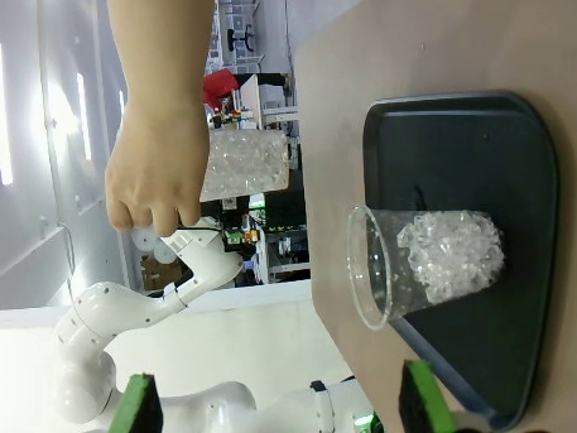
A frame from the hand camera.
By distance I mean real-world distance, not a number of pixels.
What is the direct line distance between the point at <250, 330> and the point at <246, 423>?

3.6 feet

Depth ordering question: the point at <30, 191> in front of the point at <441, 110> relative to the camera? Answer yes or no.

no

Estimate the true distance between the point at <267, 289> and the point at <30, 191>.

7.5 feet

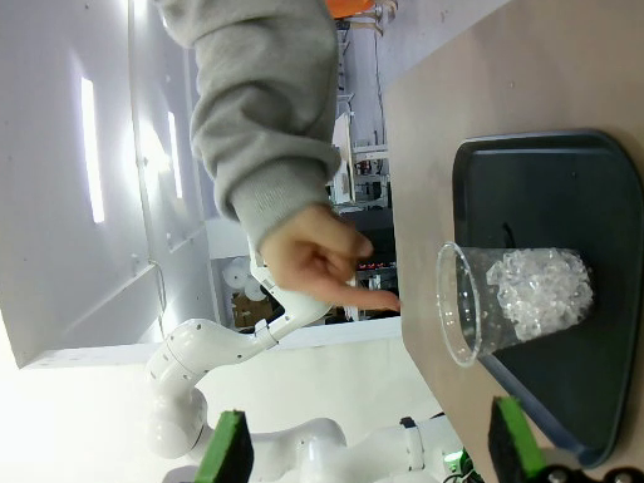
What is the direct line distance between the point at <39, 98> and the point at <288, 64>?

8.8 feet

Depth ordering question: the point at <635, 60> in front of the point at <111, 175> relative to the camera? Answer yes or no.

yes

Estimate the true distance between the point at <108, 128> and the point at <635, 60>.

12.1 feet

